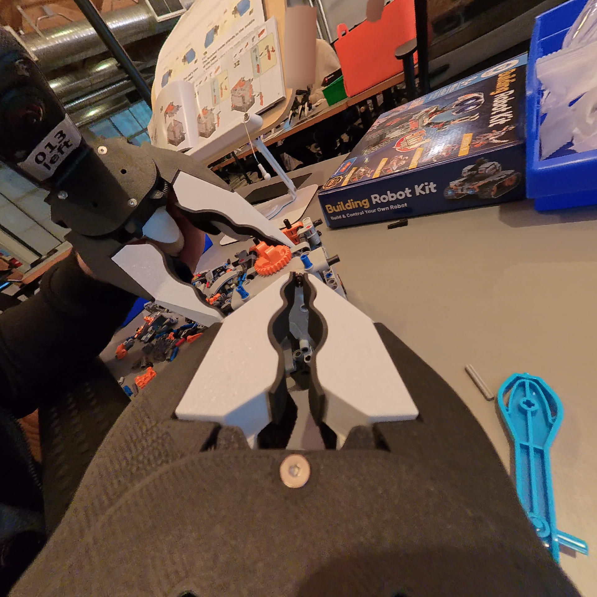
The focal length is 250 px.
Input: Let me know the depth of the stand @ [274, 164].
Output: 482 mm.
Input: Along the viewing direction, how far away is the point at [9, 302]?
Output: 1699 mm.
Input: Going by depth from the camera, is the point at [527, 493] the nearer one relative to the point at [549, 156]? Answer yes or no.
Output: Yes.
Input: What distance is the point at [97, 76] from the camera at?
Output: 4651 mm.
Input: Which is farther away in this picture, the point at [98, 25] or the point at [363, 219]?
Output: The point at [98, 25].
